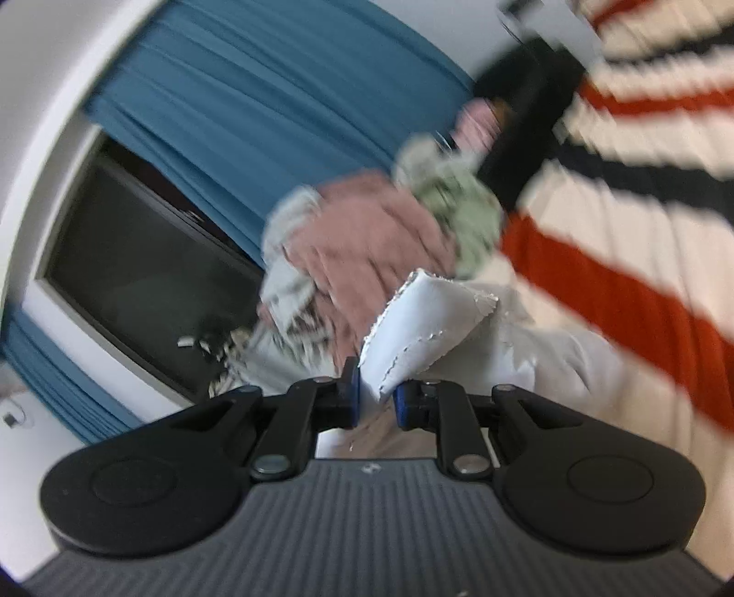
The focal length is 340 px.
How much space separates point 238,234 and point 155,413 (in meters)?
1.220

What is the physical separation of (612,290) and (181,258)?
6.063ft

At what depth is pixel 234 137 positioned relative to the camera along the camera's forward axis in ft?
4.621

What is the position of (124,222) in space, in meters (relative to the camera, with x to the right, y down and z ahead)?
(-1.400, -0.355, 1.520)

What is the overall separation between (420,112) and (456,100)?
0.226m

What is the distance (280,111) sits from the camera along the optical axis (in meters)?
1.439

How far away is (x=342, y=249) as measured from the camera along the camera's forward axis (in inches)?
41.36

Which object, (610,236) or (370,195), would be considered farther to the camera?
(370,195)

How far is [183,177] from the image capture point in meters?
1.362

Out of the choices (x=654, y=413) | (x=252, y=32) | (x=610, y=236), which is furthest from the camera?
(x=252, y=32)

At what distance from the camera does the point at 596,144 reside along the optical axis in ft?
1.465

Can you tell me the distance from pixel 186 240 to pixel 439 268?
4.393 feet

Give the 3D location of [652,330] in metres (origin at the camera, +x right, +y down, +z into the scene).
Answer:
(0.273, 0.044, 0.249)

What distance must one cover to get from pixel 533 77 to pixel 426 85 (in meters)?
0.663

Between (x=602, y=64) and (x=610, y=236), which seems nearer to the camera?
(x=610, y=236)

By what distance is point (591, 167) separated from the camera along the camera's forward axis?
0.435 meters

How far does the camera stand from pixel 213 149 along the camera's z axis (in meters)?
1.390

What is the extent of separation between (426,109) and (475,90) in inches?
10.65

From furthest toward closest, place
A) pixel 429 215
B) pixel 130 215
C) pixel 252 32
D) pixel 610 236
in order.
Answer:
pixel 130 215 → pixel 252 32 → pixel 429 215 → pixel 610 236

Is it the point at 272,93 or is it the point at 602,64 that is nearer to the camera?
the point at 602,64

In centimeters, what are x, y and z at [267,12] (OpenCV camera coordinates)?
(-55.8, -143.4, 129.7)

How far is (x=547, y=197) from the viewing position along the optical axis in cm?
48.2

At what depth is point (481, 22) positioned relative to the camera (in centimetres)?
110.1
